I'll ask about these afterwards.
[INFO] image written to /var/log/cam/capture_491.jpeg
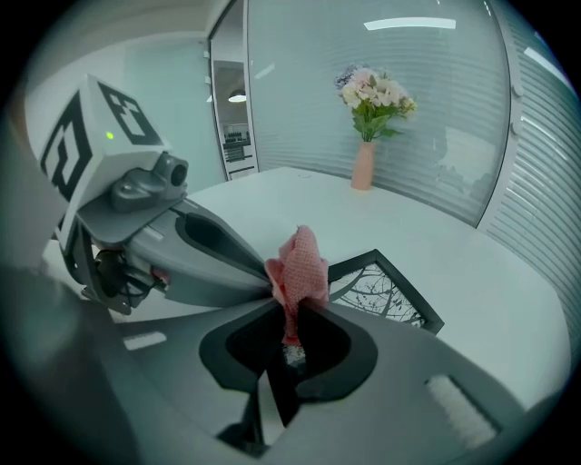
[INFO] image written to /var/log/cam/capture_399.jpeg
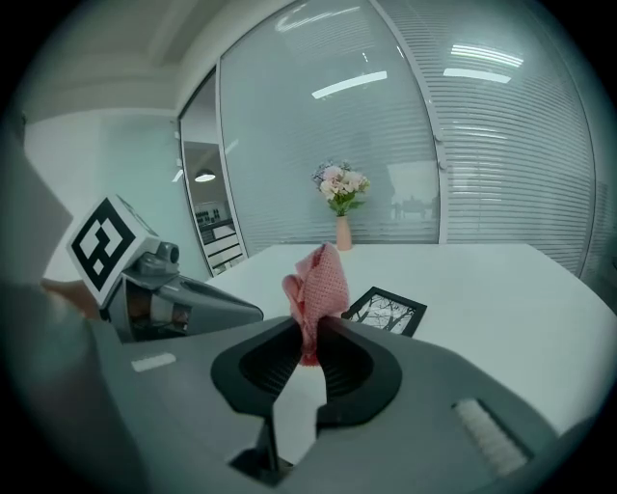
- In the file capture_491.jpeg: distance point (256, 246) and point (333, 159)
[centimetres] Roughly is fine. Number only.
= 44
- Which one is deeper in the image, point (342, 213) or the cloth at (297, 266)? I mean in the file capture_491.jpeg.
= point (342, 213)
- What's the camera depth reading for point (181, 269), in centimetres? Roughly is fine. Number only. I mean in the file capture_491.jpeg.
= 6
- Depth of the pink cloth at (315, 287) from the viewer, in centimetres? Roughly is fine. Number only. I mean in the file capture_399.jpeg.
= 10
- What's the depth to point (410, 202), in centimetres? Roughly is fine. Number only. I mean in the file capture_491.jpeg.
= 29
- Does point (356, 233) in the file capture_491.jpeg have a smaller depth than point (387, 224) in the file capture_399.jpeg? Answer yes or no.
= yes
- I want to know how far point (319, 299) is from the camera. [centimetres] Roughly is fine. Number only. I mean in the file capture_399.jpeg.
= 10
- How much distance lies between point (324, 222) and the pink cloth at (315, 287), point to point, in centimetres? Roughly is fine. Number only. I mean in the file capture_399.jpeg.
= 55
